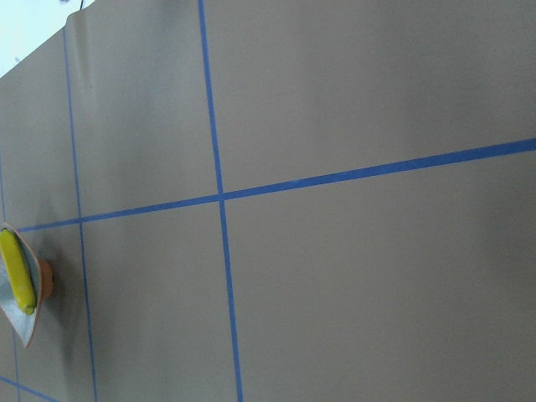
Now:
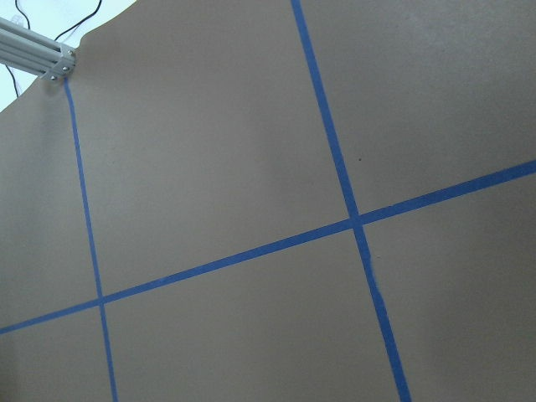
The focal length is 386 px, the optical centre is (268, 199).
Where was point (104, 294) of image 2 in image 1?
[224, 190]
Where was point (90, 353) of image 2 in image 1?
[206, 245]
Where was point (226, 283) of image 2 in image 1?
[375, 192]
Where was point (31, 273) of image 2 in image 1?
[144, 162]
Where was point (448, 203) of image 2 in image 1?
out of view
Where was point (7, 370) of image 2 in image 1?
[118, 252]
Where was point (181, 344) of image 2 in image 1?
[311, 249]
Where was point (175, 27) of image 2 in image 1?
out of view
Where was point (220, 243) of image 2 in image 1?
[373, 148]
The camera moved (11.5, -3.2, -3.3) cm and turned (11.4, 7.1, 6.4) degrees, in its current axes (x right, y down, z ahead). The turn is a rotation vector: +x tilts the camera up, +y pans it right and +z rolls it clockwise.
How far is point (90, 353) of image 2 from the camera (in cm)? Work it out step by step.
Same point in image 1: (206, 245)
Lens distortion: small
Without the rotation = (206, 245) rotated by (-11.4, -7.1, -6.4) degrees = (162, 338)
Shift in x = 162 - 90 = 72 px
Pixels from centre = 162 - 268 = -106 px
Depth = (focal length · move right - pixels from centre · move ahead) / shift = (386 · 11.5 - (-106) · (-3.3)) / 72 = (4439 - 349.8) / 72 = 4089.2 / 72 = 56.8 cm
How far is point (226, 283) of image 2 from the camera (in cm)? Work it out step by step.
Same point in image 1: (375, 192)
Lens distortion: small
Without the rotation = (375, 192) rotated by (-11.4, -7.1, -6.4) degrees = (329, 259)
Shift in x = 329 - 226 = 103 px
Pixels from centre = 329 - 268 = 61 px
Depth = (focal length · move right - pixels from centre · move ahead) / shift = (386 · 11.5 - 61 · (-3.3)) / 103 = (4439 - (-201.3)) / 103 = 4640.3 / 103 = 45.1 cm
